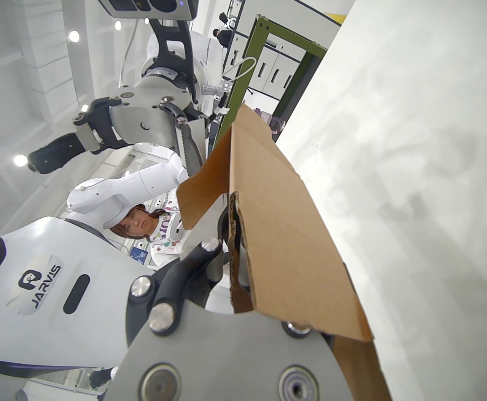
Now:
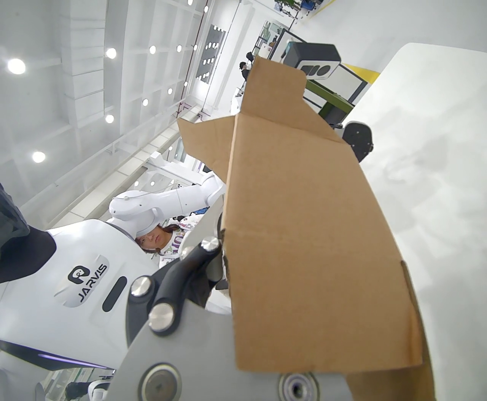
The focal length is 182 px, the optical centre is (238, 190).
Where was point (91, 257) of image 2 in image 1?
[42, 259]
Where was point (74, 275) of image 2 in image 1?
[25, 281]
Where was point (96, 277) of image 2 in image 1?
[50, 280]
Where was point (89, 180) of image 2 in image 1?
[78, 177]
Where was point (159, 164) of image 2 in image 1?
[146, 150]
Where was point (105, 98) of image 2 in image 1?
[76, 86]
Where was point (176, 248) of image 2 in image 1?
[164, 233]
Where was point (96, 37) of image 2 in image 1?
[55, 21]
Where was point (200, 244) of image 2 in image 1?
on the gripper
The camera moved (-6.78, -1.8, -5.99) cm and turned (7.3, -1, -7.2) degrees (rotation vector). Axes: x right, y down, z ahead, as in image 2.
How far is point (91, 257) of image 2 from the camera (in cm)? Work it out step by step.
Same point in image 1: (42, 259)
Lens distortion: too large to triangulate
Estimated depth ≈ 34.6 cm
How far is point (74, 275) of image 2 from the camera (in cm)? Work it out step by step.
Same point in image 1: (25, 281)
Lens distortion: too large to triangulate
Estimated depth ≈ 31.2 cm
